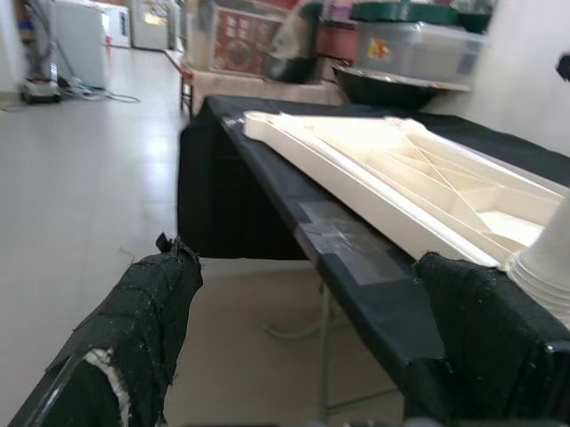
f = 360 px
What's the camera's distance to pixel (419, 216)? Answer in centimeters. 36.0 cm
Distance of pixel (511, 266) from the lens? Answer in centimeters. 28.5 cm
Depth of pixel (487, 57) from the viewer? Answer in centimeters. 102.8 cm
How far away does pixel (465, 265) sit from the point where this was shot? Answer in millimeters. 86 mm
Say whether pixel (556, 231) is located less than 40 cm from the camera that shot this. Yes
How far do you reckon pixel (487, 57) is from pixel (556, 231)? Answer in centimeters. 98.5 cm
